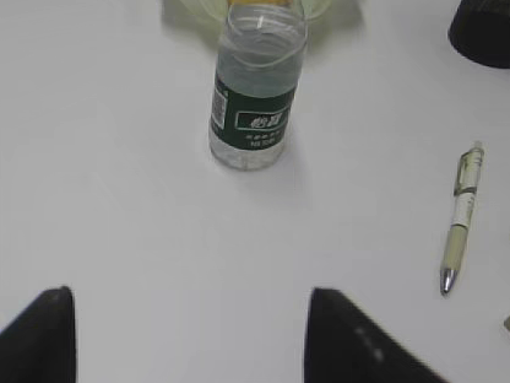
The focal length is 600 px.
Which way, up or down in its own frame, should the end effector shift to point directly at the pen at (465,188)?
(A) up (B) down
B
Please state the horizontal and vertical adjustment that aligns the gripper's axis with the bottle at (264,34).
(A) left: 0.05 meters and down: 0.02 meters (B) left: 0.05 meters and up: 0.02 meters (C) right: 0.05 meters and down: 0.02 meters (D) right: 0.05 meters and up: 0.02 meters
D
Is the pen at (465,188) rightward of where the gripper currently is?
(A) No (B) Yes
B
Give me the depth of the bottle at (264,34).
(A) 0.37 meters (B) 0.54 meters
A
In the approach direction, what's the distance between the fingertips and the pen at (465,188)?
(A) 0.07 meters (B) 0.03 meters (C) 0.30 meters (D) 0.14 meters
C
